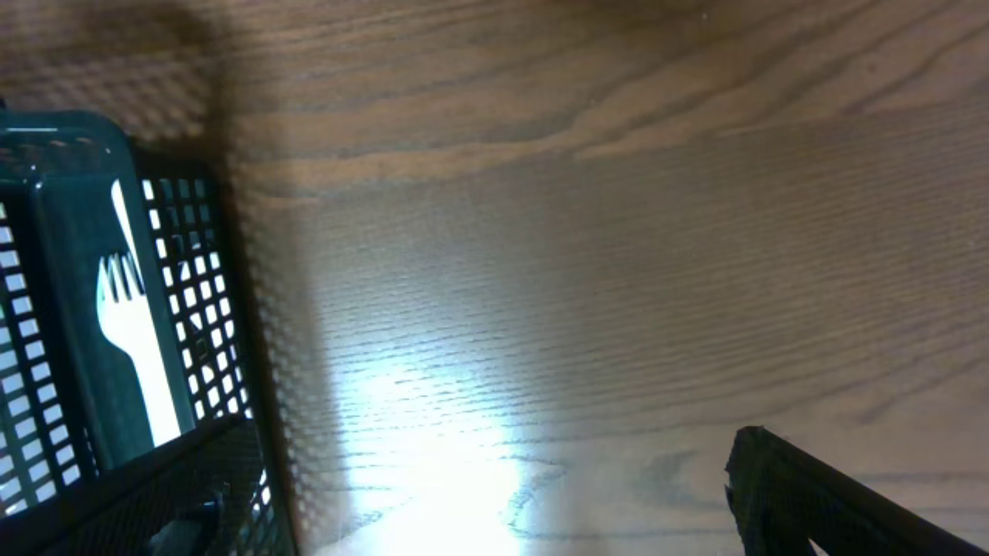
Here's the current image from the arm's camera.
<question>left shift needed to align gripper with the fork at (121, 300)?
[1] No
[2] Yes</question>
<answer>2</answer>
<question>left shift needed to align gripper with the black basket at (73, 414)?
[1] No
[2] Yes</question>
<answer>2</answer>
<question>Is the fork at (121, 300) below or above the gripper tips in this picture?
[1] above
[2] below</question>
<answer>1</answer>
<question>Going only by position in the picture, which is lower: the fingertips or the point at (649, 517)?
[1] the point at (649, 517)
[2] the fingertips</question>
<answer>1</answer>
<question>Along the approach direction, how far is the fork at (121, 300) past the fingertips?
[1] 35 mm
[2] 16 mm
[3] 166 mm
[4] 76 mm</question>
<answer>3</answer>
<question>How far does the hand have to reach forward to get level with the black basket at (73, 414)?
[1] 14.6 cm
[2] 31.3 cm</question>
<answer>1</answer>
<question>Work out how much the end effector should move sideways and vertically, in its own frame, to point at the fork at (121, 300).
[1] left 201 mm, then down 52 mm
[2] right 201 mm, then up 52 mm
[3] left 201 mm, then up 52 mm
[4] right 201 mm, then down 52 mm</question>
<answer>1</answer>
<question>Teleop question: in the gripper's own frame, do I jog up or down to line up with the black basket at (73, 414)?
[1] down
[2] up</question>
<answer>1</answer>
